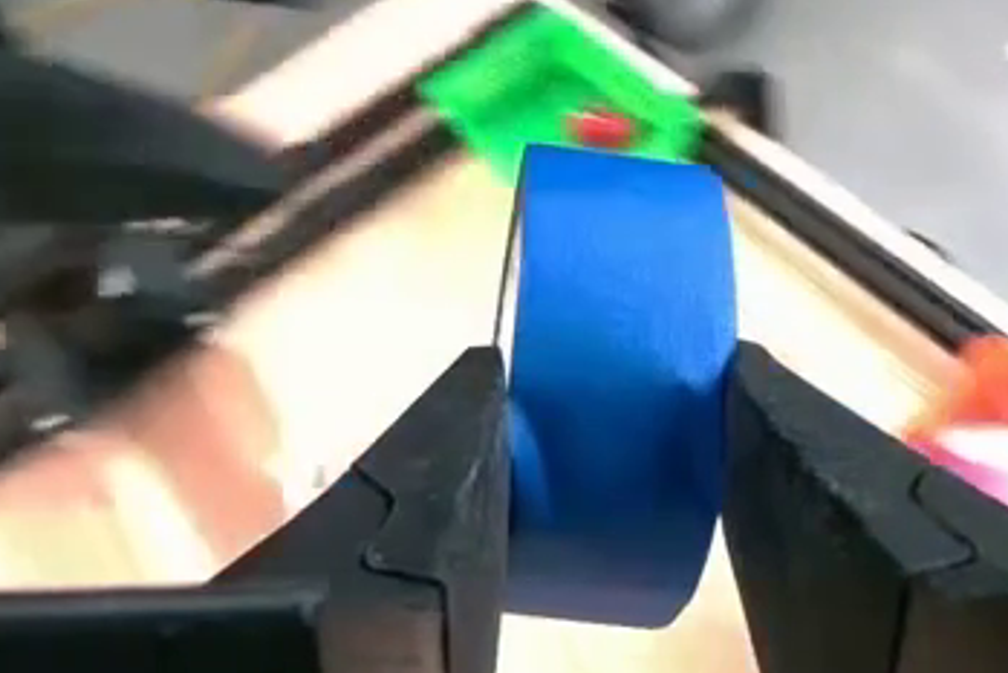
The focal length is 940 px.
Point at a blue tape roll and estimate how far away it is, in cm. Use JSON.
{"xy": [616, 374], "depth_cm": 9.7}
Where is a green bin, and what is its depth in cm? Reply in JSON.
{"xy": [558, 99], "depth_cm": 66.6}
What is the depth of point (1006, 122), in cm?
163.9
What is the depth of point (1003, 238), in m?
1.502
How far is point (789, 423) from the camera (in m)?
0.083
